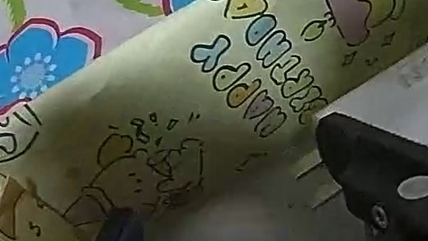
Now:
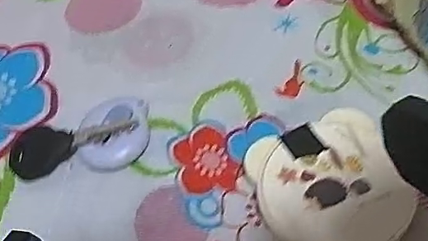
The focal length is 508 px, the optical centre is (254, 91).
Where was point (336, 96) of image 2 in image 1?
out of view
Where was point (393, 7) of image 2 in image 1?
out of view
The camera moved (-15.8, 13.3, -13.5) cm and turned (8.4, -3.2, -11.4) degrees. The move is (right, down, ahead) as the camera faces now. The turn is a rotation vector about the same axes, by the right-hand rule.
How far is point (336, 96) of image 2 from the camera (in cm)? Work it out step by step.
Match in image 1: out of view, so can't triangulate
Depth by eye ≈ 27.1 cm
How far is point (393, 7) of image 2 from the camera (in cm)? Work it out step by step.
Match in image 1: out of view, so can't triangulate
Depth by eye ≈ 29.7 cm
